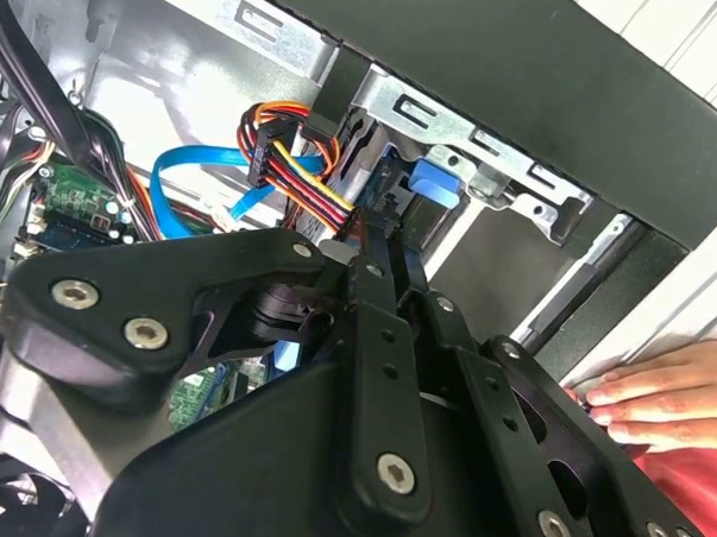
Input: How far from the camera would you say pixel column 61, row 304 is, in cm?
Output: ~6.5 cm
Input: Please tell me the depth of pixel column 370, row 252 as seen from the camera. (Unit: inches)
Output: ~5.0 in
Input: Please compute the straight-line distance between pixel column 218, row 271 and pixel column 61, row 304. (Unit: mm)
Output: ~28 mm
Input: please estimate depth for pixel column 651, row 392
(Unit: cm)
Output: ~38.7 cm
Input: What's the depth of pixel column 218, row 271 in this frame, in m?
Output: ~0.088 m
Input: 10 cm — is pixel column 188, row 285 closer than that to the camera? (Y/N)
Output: Y
